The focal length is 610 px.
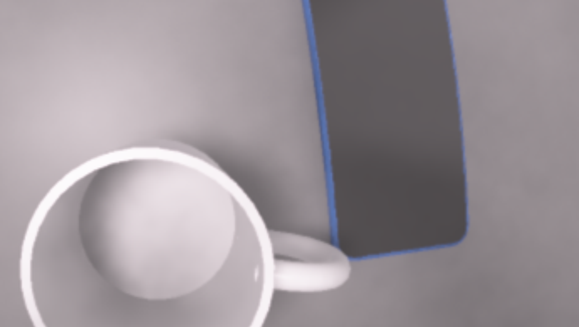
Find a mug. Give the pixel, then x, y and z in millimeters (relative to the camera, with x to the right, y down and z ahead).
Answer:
(158, 269), at (-61, 49, 275)

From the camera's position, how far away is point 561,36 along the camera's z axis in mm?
310

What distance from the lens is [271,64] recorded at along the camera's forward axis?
0.926 feet

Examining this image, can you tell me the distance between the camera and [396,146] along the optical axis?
0.943ft

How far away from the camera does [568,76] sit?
313 millimetres

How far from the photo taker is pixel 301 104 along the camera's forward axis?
286 millimetres

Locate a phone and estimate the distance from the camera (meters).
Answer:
[385,98], 0.285 meters

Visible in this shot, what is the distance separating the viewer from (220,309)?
0.751 feet
